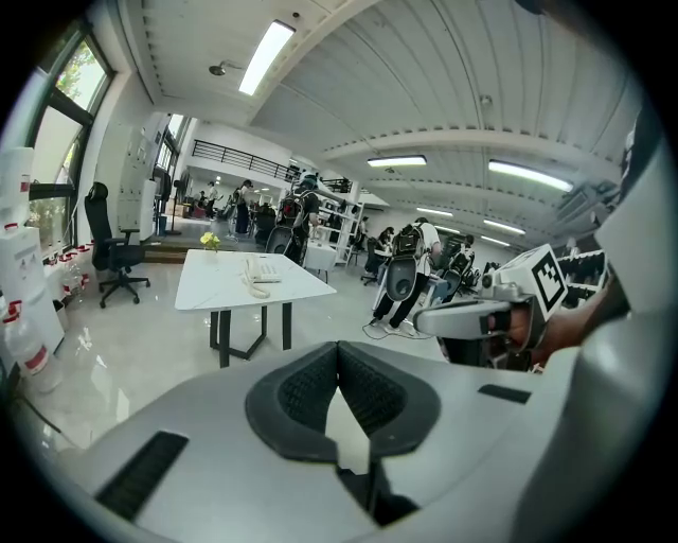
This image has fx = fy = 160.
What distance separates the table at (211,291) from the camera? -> 0.518 m
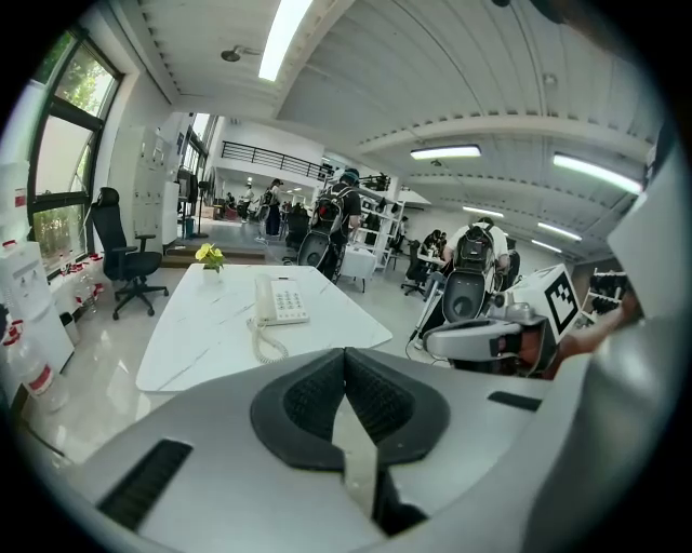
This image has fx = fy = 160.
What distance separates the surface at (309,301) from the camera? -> 0.642 m
